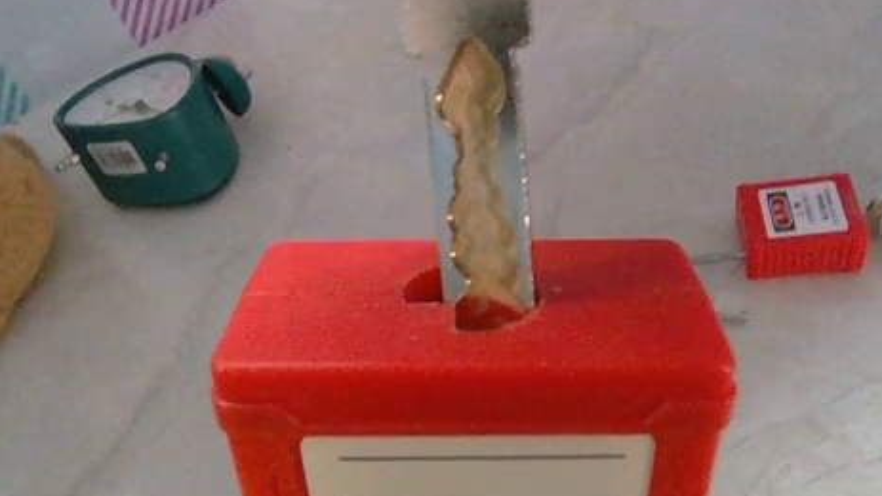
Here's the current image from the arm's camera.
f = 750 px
Q: If a robot that mixes up left and right were told to grab the one on the left in this view, which of the teal alarm clock or the red padlock would it grab?
A: the red padlock
Q: A curtain drawn across the picture starting from the left side would cover which first, the red padlock or the teal alarm clock?
A: the teal alarm clock
